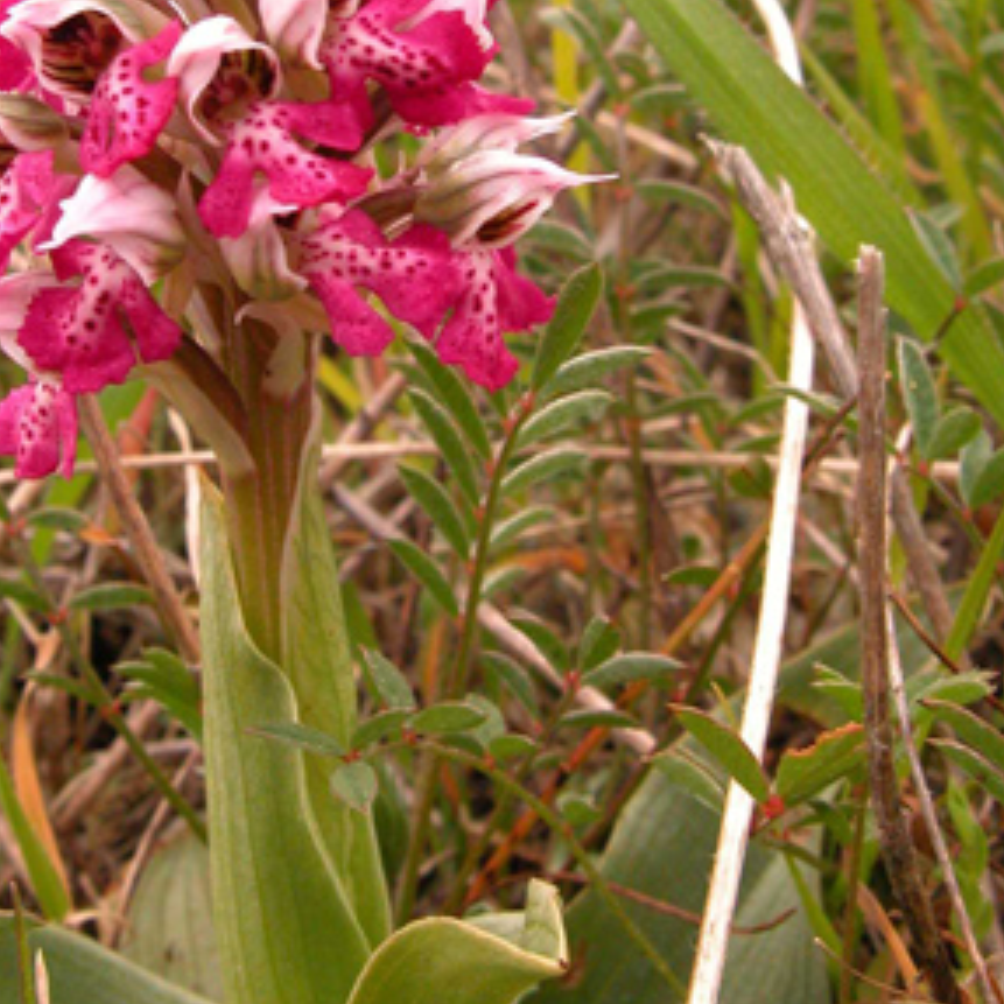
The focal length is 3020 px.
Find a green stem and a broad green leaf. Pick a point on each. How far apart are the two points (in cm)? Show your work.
Green stem: pixel (460, 659), depth ≈ 25.2 cm
Broad green leaf: pixel (267, 841), depth ≈ 23.4 cm
Difference in the image plane ≈ 1.9 cm
Depth difference = 25.2 − 23.4 = 1.8 cm
Total distance = √(difference in the image plane² + depth difference²) = √(1.9² + 1.8²) = 2.6 cm
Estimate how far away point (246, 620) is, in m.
0.238
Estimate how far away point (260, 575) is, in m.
0.238
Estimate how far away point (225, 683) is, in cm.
23.4
